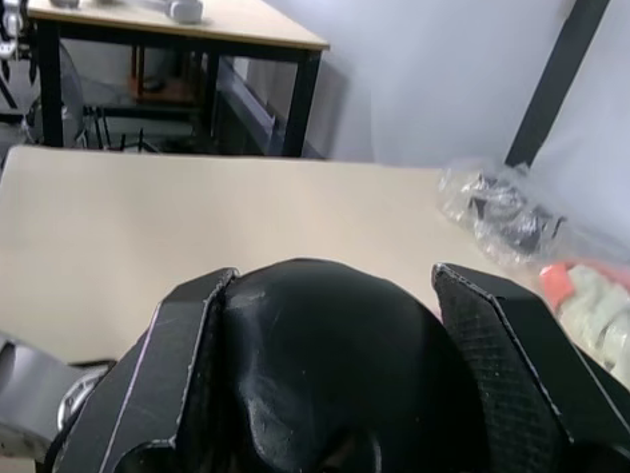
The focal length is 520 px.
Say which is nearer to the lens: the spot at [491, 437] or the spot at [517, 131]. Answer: the spot at [491, 437]
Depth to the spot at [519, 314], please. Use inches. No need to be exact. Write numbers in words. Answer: three inches
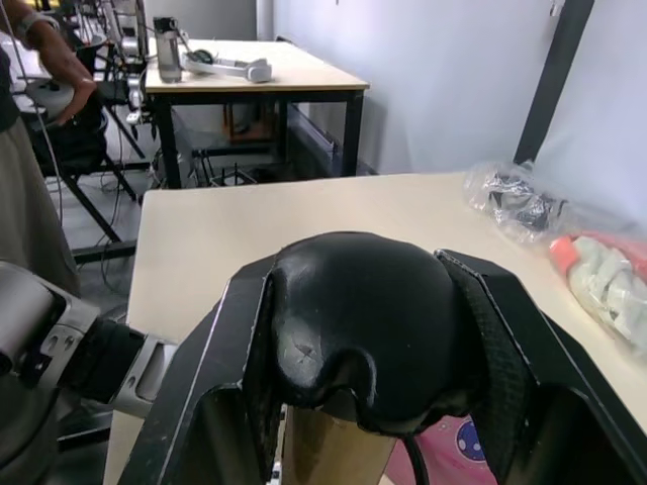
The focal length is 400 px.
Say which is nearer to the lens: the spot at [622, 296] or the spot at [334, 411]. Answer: the spot at [334, 411]
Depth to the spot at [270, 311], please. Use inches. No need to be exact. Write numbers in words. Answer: three inches
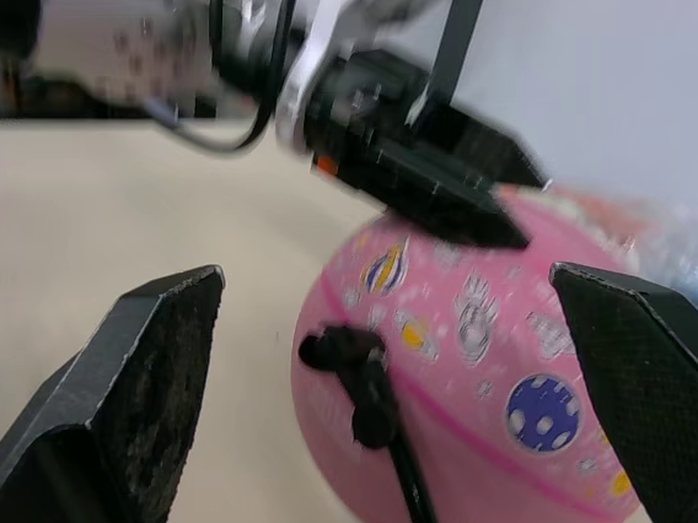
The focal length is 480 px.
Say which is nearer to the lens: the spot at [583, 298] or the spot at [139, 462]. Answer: the spot at [139, 462]
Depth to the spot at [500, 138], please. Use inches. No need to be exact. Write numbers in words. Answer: nine inches
